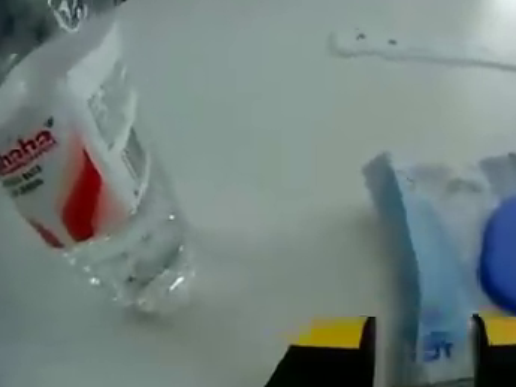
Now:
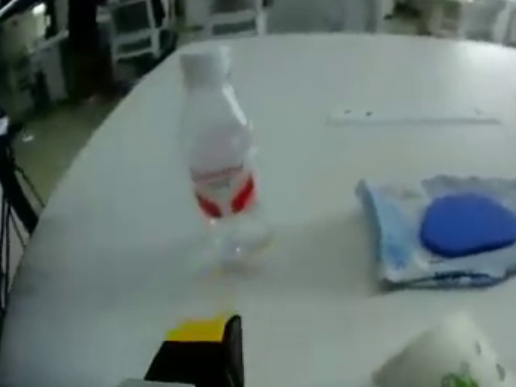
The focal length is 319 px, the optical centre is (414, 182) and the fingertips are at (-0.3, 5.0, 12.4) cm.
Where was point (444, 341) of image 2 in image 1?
out of view
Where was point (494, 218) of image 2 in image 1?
out of view
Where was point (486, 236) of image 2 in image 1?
out of view
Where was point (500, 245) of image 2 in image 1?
out of view
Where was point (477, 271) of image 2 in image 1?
out of view
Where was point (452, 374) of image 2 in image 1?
out of view
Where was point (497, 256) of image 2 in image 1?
out of view
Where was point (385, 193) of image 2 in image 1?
[417, 181]
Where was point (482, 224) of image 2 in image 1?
out of view
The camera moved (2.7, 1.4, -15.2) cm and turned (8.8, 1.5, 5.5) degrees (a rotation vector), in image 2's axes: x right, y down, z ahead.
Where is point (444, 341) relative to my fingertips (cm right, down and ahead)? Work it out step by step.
In image 1: out of view, so can't triangulate
Depth by eye ≈ 15.7 cm
Right of the camera ≈ 1.6 cm
Down from the camera ≈ 8.6 cm
From the fingertips = (right, down, depth) - fingertips = (1.6, 8.6, 15.7) - (-0.3, 5.0, 12.4) = (1.9, 3.6, 3.3) cm
If I closed now, would that point be between the fingertips? no
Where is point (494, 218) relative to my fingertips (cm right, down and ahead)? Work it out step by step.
In image 1: out of view, so can't triangulate
Depth by eye ≈ 31.9 cm
Right of the camera ≈ 8.2 cm
Down from the camera ≈ 3.8 cm
From the fingertips = (right, down, depth) - fingertips = (8.2, 3.8, 31.9) - (-0.3, 5.0, 12.4) = (8.5, -1.2, 19.5) cm
If I closed now, would that point be between the fingertips? no
